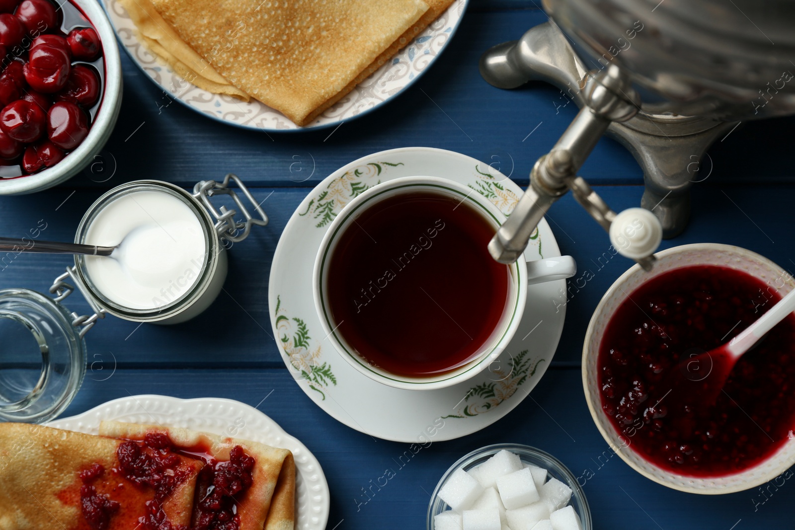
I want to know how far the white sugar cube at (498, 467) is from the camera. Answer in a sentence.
From where the picture was taken, the white sugar cube at (498, 467) is about 42.5 cm away.
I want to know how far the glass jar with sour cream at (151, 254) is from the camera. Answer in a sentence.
From where the picture was taken, the glass jar with sour cream at (151, 254) is about 41.6 cm away.
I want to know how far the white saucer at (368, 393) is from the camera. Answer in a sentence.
From where the picture was taken, the white saucer at (368, 393) is about 41.4 cm away.
